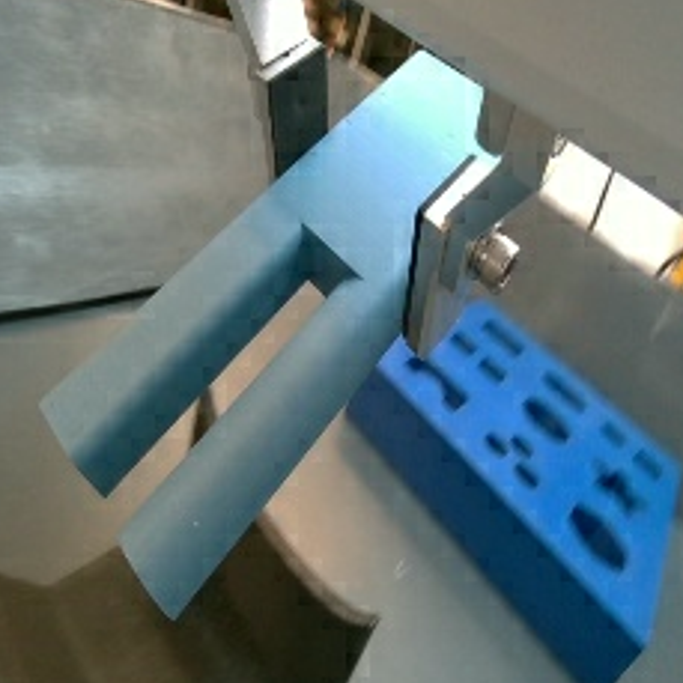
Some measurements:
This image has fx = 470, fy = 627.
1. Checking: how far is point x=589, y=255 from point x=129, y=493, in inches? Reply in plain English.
The straight-line distance between point x=589, y=255 and point x=129, y=493 is 19.3 in.
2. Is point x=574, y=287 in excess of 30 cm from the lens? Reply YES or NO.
YES
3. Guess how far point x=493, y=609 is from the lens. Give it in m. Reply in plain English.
The depth of point x=493, y=609 is 0.314 m.
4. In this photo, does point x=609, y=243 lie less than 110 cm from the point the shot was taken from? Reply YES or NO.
YES
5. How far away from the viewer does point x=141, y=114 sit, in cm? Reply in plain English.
In camera coordinates, point x=141, y=114 has a depth of 41.1 cm.
